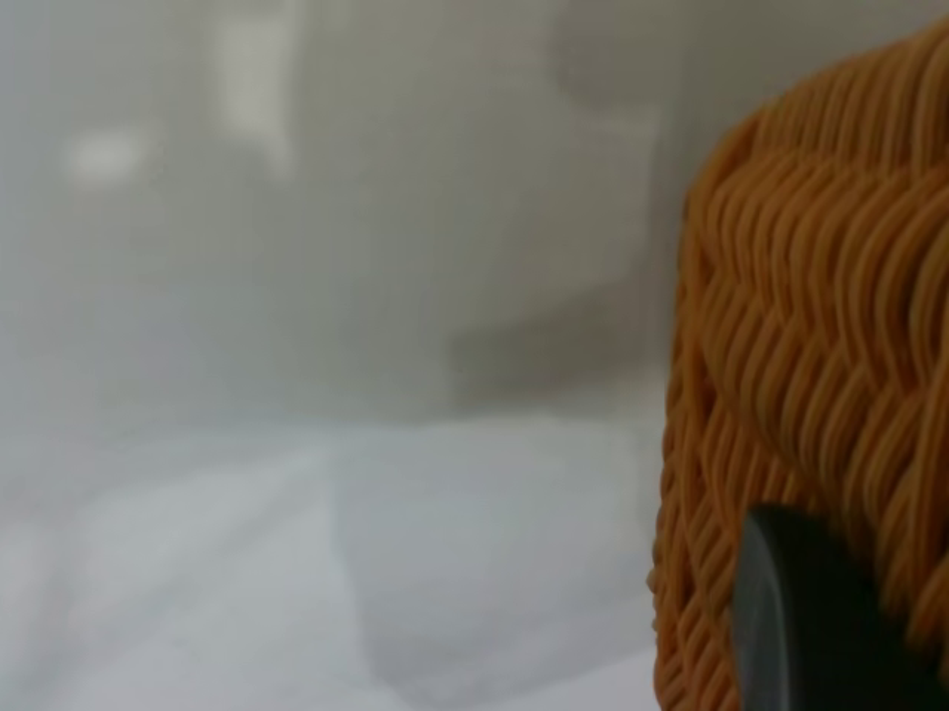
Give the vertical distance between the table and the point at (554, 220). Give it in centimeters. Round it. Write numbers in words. zero centimetres
